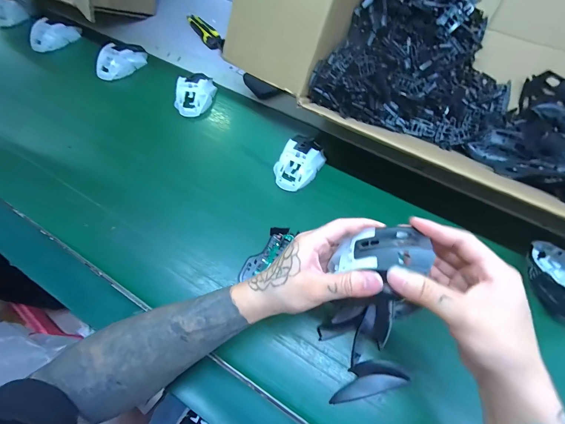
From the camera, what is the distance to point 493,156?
0.409 m

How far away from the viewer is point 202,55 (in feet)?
2.109

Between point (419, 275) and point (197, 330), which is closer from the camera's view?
point (419, 275)

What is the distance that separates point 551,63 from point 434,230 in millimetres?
396

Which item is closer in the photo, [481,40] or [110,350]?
[110,350]

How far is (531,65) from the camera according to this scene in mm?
427

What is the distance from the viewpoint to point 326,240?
10.49 inches

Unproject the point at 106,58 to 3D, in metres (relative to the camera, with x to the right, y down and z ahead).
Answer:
(-0.364, -0.317, 0.571)

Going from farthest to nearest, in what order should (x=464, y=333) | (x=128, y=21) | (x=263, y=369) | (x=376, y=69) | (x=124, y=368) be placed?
(x=128, y=21) → (x=376, y=69) → (x=263, y=369) → (x=124, y=368) → (x=464, y=333)

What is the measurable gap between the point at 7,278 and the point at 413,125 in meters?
1.243

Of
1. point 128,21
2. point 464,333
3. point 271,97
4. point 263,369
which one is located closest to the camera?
point 464,333

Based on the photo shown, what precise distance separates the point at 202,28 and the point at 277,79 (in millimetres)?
298

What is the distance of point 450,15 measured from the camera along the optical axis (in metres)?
0.400

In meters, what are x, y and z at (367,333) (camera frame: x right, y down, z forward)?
(0.105, 0.149, 0.339)

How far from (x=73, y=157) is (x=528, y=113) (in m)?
1.298

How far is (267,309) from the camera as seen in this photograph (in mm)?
261

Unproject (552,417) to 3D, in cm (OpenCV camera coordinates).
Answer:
(18.0, 13.6, 18.4)

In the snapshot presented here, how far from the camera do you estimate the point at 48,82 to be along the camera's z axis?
835mm

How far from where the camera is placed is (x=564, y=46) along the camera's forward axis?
0.403m

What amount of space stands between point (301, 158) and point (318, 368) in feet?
0.970

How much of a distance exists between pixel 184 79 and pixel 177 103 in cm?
5.4

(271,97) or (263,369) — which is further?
(271,97)

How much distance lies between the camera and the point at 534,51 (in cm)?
42.0
